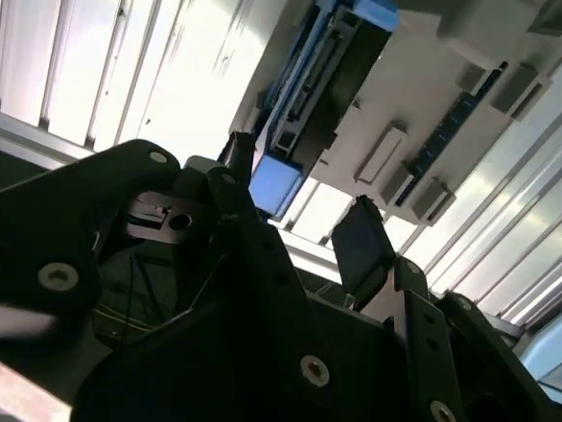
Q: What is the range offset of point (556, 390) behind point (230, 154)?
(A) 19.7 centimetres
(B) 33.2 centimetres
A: B
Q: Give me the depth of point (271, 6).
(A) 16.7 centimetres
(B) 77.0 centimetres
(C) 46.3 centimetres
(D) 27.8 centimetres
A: D
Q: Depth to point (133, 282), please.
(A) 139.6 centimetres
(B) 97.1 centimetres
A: A
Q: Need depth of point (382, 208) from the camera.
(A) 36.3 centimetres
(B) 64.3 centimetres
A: A
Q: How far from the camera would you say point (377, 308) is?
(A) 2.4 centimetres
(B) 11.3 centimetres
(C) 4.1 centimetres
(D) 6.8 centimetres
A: B
